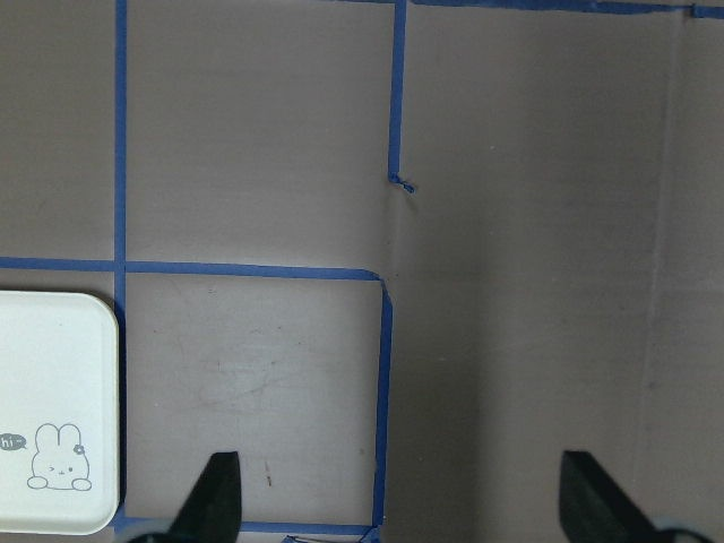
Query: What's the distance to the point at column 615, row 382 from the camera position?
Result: 48.1 cm
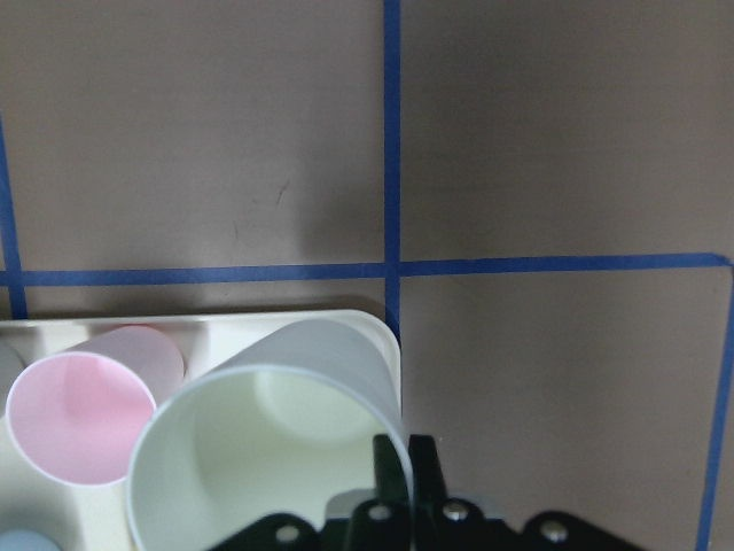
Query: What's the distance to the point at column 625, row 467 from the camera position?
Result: 39.0 cm
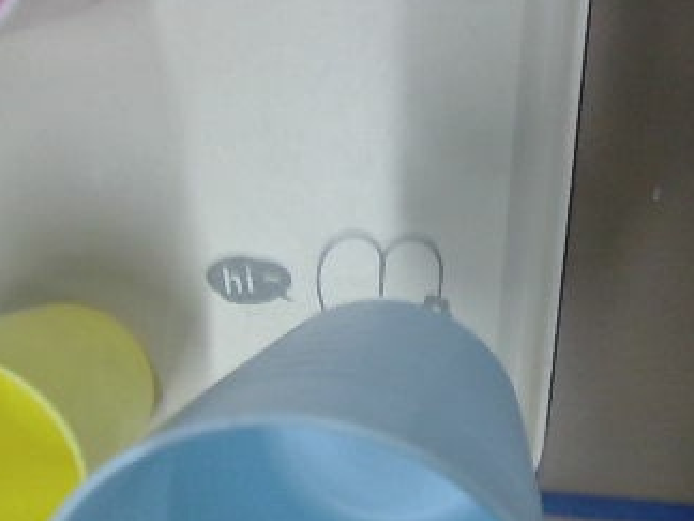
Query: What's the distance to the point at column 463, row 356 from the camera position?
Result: 18.4 cm
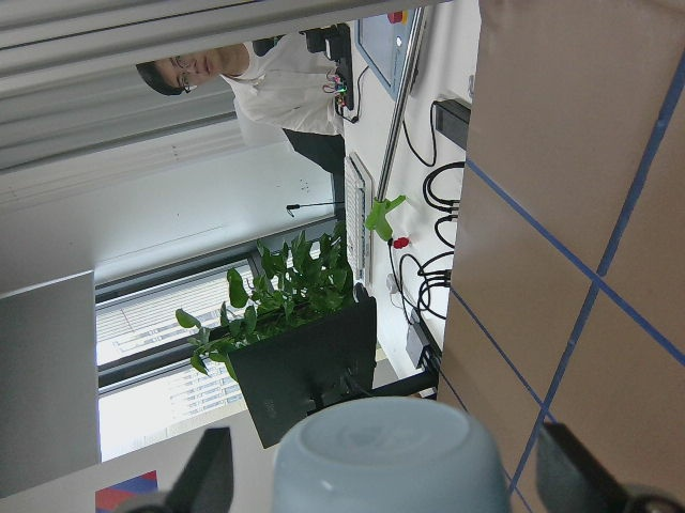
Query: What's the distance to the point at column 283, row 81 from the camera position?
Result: 149.5 cm
